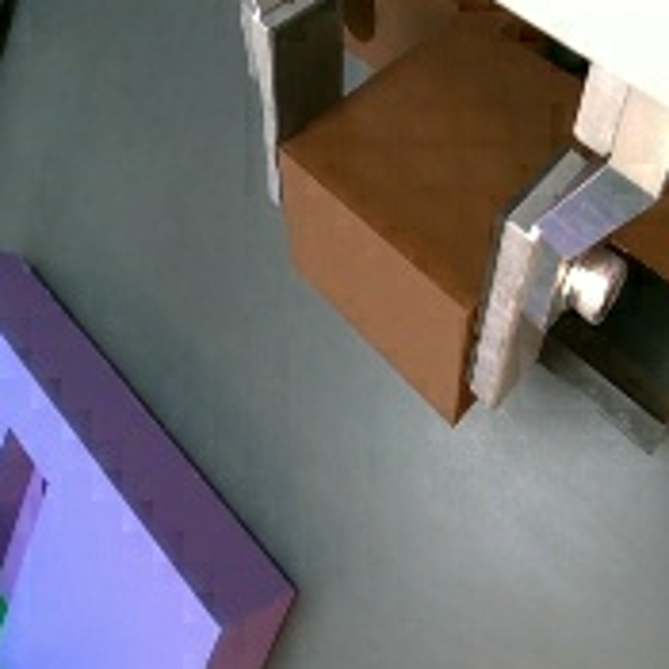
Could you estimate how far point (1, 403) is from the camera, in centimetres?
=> Close to 27.6 centimetres.
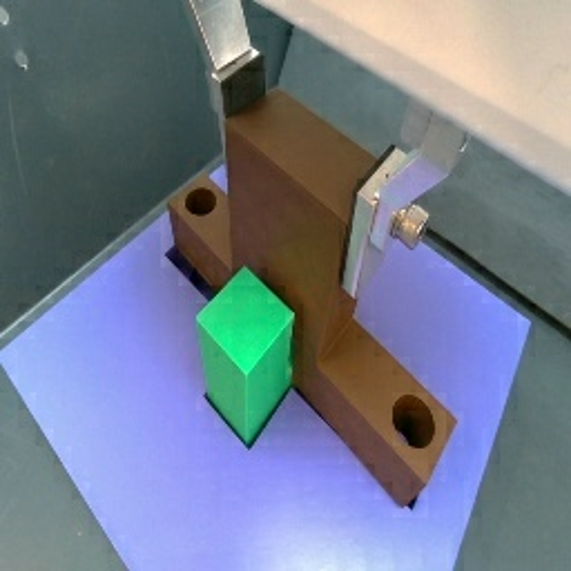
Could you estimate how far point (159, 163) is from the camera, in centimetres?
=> Close to 31.9 centimetres.
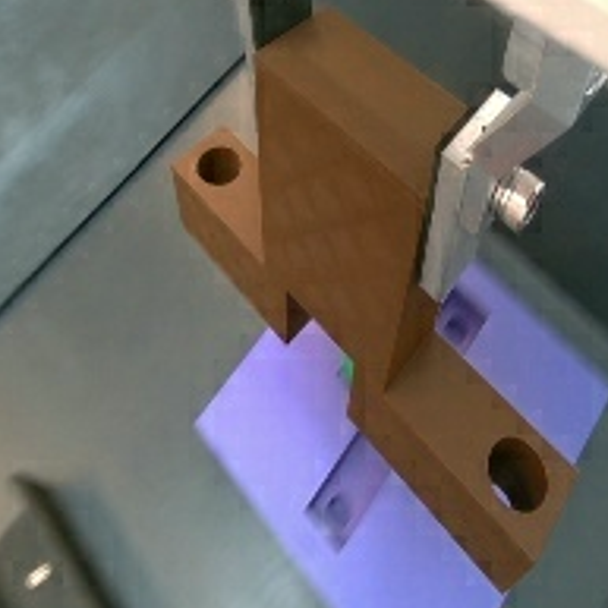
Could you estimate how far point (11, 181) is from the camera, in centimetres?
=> Close to 48.9 centimetres.
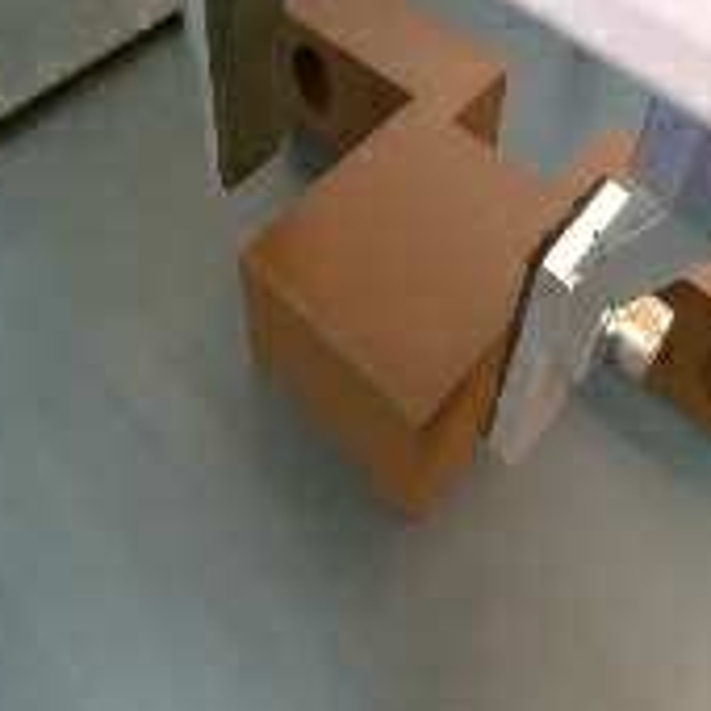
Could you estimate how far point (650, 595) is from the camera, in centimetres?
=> Close to 15.2 centimetres.
